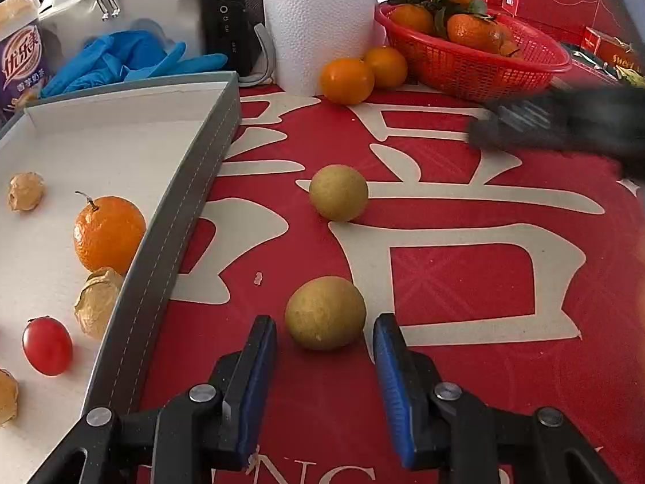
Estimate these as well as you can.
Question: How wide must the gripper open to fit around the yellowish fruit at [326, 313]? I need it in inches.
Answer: 1.1 in

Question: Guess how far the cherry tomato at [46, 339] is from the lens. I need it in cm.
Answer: 10.0 cm

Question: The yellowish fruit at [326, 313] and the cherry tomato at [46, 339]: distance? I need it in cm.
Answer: 10.8 cm

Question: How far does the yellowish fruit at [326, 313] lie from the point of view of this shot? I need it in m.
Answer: 0.110 m

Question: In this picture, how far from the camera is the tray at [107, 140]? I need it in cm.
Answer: 20.8 cm

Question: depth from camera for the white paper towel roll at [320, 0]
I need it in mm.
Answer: 187 mm

